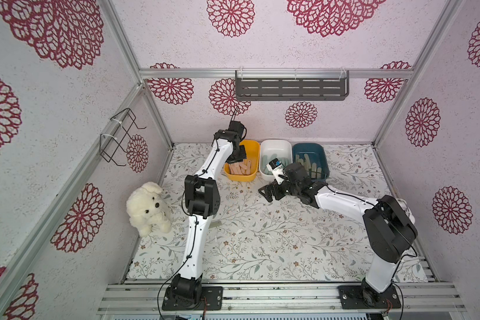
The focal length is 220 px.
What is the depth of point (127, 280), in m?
0.821
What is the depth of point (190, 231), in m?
0.666
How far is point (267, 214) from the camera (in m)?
0.963
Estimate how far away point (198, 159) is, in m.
1.169
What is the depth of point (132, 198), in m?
0.769
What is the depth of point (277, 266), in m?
0.823
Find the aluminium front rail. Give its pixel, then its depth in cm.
(157, 296), 70.0 cm
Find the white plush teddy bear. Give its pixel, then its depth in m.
(147, 208), 0.785 m
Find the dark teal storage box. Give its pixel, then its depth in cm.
(316, 152), 116.3 cm
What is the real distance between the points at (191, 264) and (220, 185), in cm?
44.7
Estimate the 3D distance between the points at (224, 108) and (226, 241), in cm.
64.3
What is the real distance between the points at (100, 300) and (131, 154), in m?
0.544
